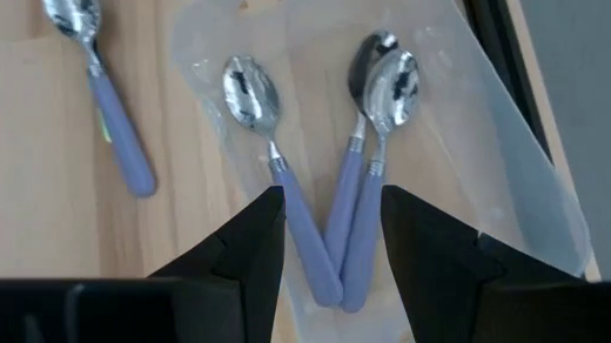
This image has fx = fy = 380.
Q: How big is the gap between the gripper tips and the lavender handle @ [322, 276]? Reply in plain English.
A: 14.2 cm from the fingertips.
